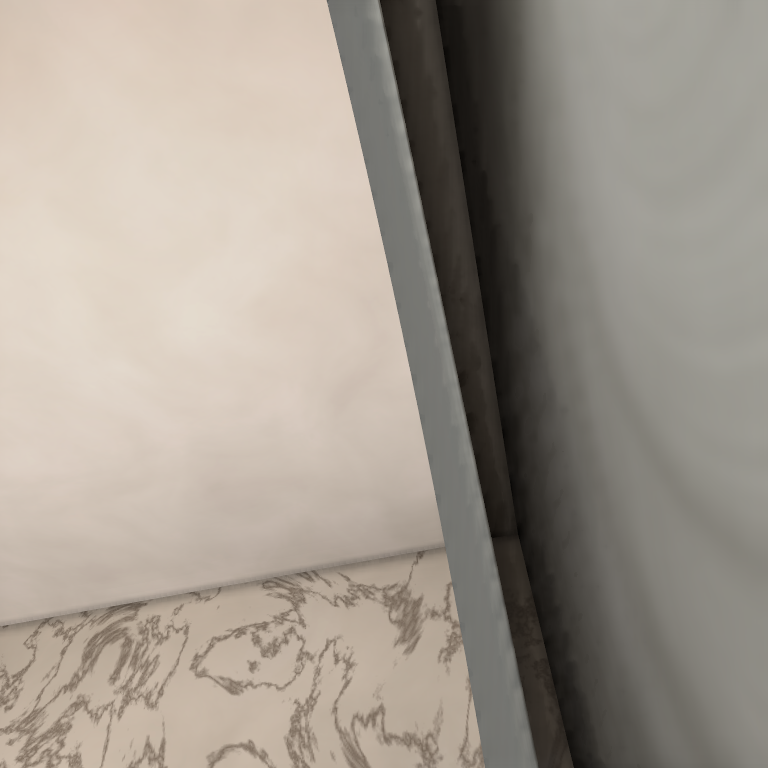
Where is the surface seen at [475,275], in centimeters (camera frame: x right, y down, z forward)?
(18.3, -21.6, 137.3)

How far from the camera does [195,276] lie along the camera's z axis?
4.357 feet

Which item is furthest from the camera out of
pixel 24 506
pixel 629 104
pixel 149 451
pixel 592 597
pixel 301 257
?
pixel 24 506

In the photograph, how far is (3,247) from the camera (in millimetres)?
1254

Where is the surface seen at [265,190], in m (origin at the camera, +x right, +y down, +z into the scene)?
(-0.208, -0.340, 1.209)

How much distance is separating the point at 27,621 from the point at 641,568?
2.37 m

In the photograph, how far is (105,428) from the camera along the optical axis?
1615 mm

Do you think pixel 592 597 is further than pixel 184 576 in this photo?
No

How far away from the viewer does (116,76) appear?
1056 mm

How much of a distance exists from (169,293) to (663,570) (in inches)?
46.82

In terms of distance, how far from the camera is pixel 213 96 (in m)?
1.09

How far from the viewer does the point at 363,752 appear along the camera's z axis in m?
1.75

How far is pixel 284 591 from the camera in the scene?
6.927ft

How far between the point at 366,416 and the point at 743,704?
1.41m

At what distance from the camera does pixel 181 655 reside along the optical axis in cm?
204.1

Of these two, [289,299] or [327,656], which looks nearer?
[289,299]

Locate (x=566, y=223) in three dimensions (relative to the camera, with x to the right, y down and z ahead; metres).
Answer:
(0.106, -0.093, 0.398)

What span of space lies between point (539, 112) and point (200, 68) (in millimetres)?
813

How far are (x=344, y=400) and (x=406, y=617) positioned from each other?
74.3 cm

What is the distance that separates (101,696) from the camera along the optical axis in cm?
200.8

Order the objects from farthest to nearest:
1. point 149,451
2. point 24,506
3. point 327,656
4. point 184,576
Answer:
point 184,576 → point 327,656 → point 24,506 → point 149,451

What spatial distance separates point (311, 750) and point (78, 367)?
112.9 centimetres
